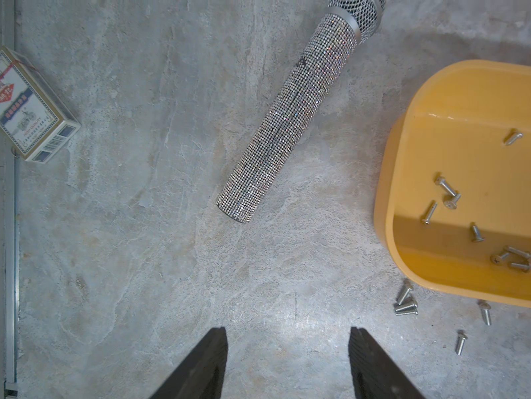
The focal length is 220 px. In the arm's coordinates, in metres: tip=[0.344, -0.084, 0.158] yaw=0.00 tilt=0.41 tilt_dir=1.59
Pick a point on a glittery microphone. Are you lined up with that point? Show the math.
Glittery microphone: at (350, 22)
Going straight down, the gripper lands at: (291, 249)
Error right in the image ≈ 0.050 m
Error up in the image ≈ 0.187 m
Image right, in the arm's axes = (cos(yaw), sin(yaw)) = (cos(0.00), sin(0.00)) = (1.000, 0.000)
Image up, in the arm's axes = (-sin(yaw), cos(yaw)) = (0.000, 1.000)
Move = error right × image right + error up × image up = 0.050 × (1.000, 0.000) + 0.187 × (0.000, 1.000) = (0.050, 0.187) m
Goal = tip + move = (0.344, -0.084) + (0.050, 0.187) = (0.394, 0.103) m
Distance to move = √(0.050² + 0.187²) = 0.194 m
Lined up (within 0.02 m)? 0.194 ≥ 0.02, so no
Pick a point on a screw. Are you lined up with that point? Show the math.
Screw: at (434, 204)
Going straight down, the gripper lands at: (291, 249)
Error right in the image ≈ 0.147 m
Error up in the image ≈ 0.046 m
Image right, in the arm's axes = (cos(yaw), sin(yaw)) = (cos(0.00), sin(0.00)) = (1.000, 0.000)
Image up, in the arm's axes = (-sin(yaw), cos(yaw)) = (0.000, 1.000)
Move = error right × image right + error up × image up = 0.147 × (1.000, 0.000) + 0.046 × (0.000, 1.000) = (0.147, 0.046) m
Goal = tip + move = (0.344, -0.084) + (0.147, 0.046) = (0.491, -0.038) m
Distance to move = √(0.147² + 0.046²) = 0.154 m
Lined up (within 0.02 m)? 0.154 ≥ 0.02, so no
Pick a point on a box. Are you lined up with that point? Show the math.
Box: at (36, 136)
Going straight down, the gripper lands at: (291, 249)
Error right in the image ≈ -0.252 m
Error up in the image ≈ 0.112 m
Image right, in the arm's axes = (cos(yaw), sin(yaw)) = (cos(0.00), sin(0.00)) = (1.000, 0.000)
Image up, in the arm's axes = (-sin(yaw), cos(yaw)) = (0.000, 1.000)
Move = error right × image right + error up × image up = -0.252 × (1.000, 0.000) + 0.112 × (0.000, 1.000) = (-0.252, 0.112) m
Goal = tip + move = (0.344, -0.084) + (-0.252, 0.112) = (0.092, 0.028) m
Distance to move = √((-0.252)² + 0.112²) = 0.276 m
Lined up (within 0.02 m)? 0.276 ≥ 0.02, so no
